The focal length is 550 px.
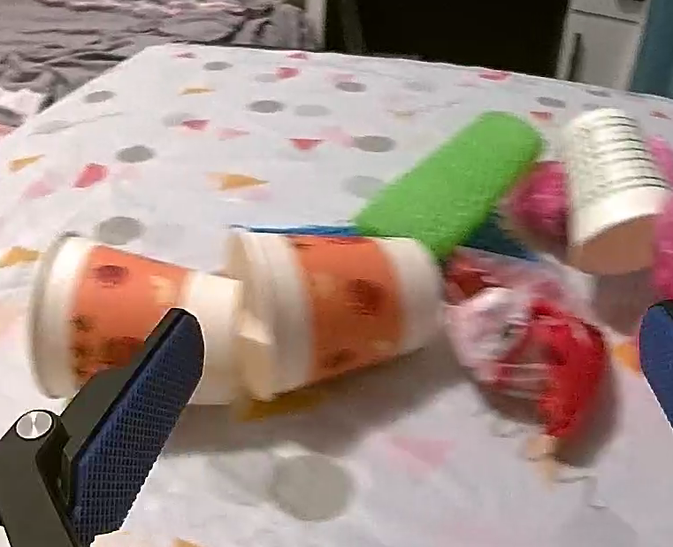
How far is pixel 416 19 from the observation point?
1.50 meters

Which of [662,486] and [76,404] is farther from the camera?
[662,486]

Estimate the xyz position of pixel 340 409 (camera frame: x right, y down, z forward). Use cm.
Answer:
(0.1, 5.9, 22.9)

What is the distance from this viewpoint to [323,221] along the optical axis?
13.31 inches

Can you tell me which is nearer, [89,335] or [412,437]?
[89,335]

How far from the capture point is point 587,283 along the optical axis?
11.58 inches

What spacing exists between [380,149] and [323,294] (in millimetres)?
247

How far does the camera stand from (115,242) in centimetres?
31.1

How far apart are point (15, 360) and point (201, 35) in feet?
3.54

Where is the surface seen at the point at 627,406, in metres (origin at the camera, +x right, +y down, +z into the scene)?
(0.132, 0.069, 0.222)

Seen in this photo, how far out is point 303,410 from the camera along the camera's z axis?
22.8cm

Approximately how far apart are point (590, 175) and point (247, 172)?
237 mm

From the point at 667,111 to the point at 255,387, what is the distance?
0.59 meters

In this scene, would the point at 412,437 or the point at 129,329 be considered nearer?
the point at 129,329

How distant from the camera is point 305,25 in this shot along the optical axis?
1326 mm

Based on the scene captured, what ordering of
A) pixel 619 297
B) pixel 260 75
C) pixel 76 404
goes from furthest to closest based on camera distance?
pixel 260 75 > pixel 619 297 > pixel 76 404

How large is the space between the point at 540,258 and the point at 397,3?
4.732ft

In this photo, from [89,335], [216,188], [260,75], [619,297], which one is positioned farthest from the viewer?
[260,75]

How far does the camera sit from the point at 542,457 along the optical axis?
20.6cm

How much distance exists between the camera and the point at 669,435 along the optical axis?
0.21 m

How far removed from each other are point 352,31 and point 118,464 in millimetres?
1645

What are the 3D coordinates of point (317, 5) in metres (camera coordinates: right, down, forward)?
(-0.069, -0.705, 1.313)

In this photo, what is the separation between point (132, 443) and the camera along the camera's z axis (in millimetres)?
87
